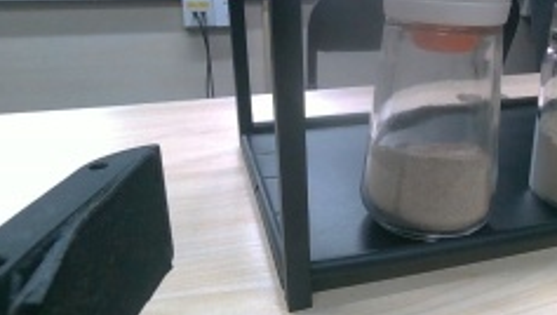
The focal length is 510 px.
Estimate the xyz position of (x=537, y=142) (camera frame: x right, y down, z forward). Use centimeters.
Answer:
(17.6, -1.0, 32.6)

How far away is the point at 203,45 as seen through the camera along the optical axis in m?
1.67

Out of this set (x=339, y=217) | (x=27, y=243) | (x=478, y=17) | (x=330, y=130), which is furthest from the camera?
(x=330, y=130)

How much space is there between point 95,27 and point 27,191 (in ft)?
4.24

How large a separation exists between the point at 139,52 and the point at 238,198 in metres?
1.36

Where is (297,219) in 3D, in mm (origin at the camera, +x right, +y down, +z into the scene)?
(10, 29, 245)

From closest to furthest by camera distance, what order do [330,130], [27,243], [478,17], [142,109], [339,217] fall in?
[27,243] → [478,17] → [339,217] → [330,130] → [142,109]

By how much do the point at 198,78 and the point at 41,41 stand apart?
44.8 cm

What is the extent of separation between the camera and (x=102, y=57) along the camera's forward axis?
161.9 cm

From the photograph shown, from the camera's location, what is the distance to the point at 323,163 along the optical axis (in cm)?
39.9

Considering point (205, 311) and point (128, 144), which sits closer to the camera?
point (205, 311)

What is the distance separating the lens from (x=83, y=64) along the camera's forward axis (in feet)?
5.30

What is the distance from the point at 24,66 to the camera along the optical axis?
1585 mm

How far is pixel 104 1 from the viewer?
1.57 metres

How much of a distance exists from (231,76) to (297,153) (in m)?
1.52

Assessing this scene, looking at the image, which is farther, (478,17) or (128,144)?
(128,144)

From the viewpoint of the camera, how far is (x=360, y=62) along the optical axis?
5.889ft

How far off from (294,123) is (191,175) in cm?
22.2

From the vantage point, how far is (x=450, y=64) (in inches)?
10.01

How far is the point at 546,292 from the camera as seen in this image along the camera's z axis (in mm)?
252

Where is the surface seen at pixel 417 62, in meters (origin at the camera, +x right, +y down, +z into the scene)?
(0.073, -0.050, 0.260)

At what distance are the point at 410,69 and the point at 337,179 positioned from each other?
127mm

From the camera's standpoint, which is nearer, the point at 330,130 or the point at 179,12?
the point at 330,130
